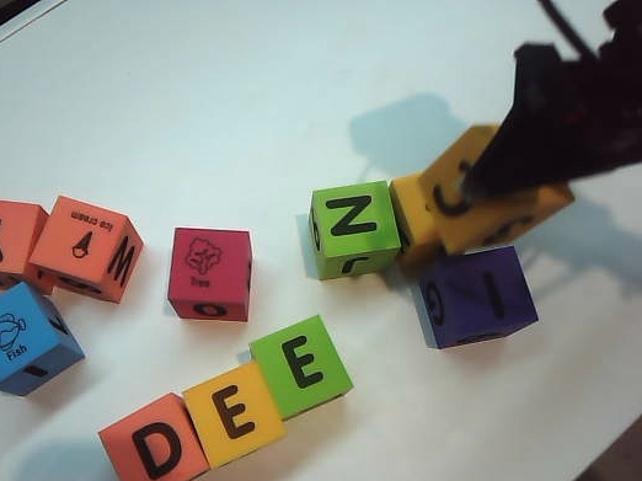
Sweeping your eyes left to right across the picture, which one do you see second, the lime green block located at (304, 372) or the blue Fish block located at (20, 341)?
a. the lime green block
b. the blue Fish block
a.
Reading this photo right to left, which comes first, the yellow cube located at (233, 411) or the blue Fish block located at (20, 341)?
a. the blue Fish block
b. the yellow cube
b.
